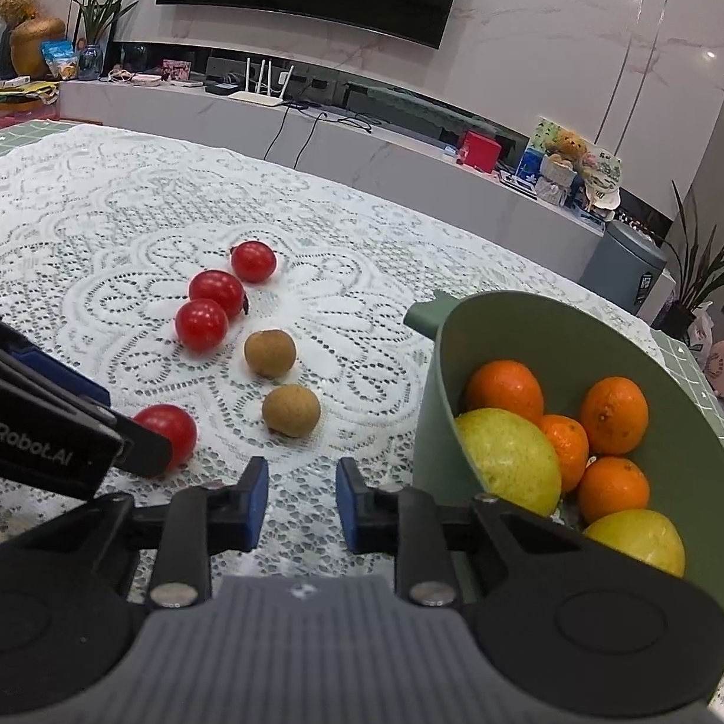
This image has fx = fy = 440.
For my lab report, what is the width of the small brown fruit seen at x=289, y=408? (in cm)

Maybe 2.8 cm.

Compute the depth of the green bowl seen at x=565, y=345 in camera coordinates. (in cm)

Looks like 22.9 cm.

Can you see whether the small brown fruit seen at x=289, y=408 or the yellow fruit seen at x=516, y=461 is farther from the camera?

The small brown fruit is the more distant one.

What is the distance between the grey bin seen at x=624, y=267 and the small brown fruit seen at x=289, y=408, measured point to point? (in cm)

Just about 141.5 cm.

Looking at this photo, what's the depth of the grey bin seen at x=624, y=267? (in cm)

I'd say 112.2 cm.

